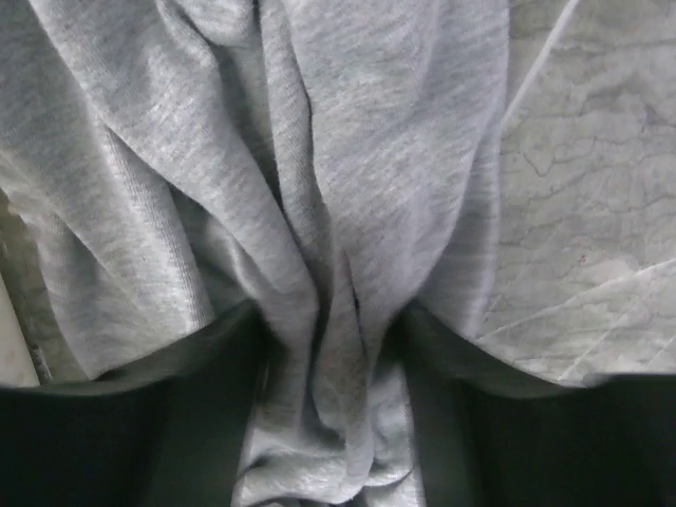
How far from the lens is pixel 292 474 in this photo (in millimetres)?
157

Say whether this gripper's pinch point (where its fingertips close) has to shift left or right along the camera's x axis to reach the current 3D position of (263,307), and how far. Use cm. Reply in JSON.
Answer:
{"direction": "left", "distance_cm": 2.0}

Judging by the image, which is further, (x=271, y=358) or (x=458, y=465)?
(x=271, y=358)

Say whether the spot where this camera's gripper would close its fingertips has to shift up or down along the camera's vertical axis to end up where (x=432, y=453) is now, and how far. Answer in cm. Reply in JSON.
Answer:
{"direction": "down", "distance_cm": 2.9}

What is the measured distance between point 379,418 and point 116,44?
137 mm

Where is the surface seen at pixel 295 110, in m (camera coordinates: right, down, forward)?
(-0.013, -0.037, 0.109)

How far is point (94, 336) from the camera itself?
0.167 metres

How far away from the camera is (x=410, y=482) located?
0.523ft

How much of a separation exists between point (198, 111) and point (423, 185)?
0.203ft

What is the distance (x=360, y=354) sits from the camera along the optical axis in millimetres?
128

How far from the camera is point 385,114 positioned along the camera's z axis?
4.04 inches

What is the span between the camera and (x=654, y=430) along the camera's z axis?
0.104 feet

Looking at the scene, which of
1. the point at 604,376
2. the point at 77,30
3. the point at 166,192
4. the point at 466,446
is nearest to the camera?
the point at 466,446

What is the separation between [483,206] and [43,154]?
129 mm

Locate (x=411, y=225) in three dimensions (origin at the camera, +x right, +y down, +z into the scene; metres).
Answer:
(0.018, -0.007, 0.115)

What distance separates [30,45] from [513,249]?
15.0 cm

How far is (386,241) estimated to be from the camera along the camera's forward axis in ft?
0.375

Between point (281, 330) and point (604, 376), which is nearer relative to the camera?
point (281, 330)

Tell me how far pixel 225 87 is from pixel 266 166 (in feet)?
0.079

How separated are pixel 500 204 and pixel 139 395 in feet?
0.374

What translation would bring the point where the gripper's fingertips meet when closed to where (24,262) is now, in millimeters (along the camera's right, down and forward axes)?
(-120, -14, 11)

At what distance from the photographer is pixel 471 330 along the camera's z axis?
14.7cm

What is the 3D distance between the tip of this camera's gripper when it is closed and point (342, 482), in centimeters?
6.7

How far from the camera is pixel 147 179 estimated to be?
0.114 metres

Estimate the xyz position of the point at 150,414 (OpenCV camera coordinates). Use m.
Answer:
(-0.031, 0.026, 0.065)

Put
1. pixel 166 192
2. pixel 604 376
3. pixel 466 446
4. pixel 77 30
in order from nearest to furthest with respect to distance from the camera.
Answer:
pixel 466 446
pixel 77 30
pixel 166 192
pixel 604 376
